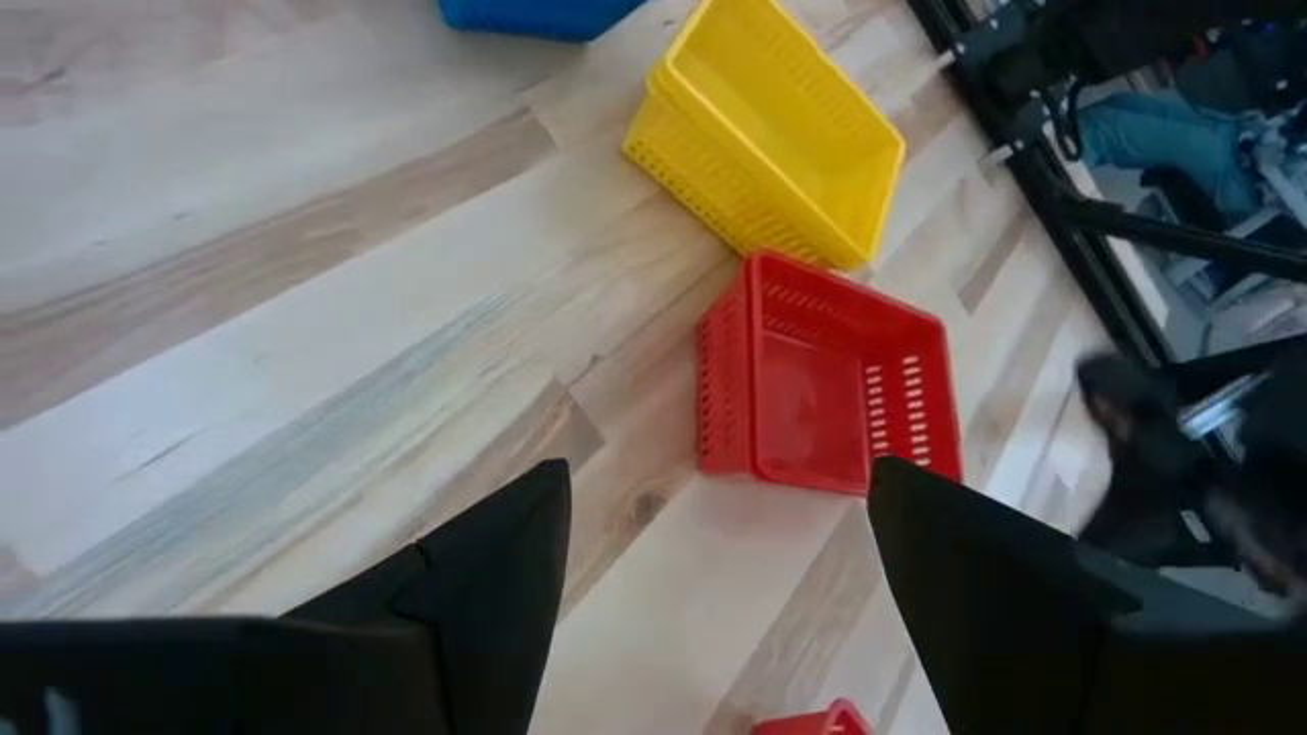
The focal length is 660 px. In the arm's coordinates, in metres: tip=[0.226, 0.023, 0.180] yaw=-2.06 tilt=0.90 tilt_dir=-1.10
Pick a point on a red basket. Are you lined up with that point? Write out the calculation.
Red basket: at (824, 356)
Spot straight below the gripper: (403, 562)
Error right in the picture: about 0.236 m
Error up in the picture: about 0.134 m
Picture right, in the arm's axes = (cos(yaw), sin(yaw)) = (cos(-2.06), sin(-2.06)) = (-0.470, -0.883)
Picture up, in the arm's axes = (-sin(yaw), cos(yaw)) = (0.883, -0.470)
Move = error right * picture right + error up * picture up = 0.236 * (-0.470, -0.883) + 0.134 * (0.883, -0.470) = (0.007, -0.271) m
Goal = tip + move = (0.226, 0.023) + (0.007, -0.271) = (0.233, -0.248) m
Distance to move = sqrt(0.007^2 + (-0.271)^2) = 0.271 m
Lined up (within 0.02 m)? 0.271 >= 0.02, so no
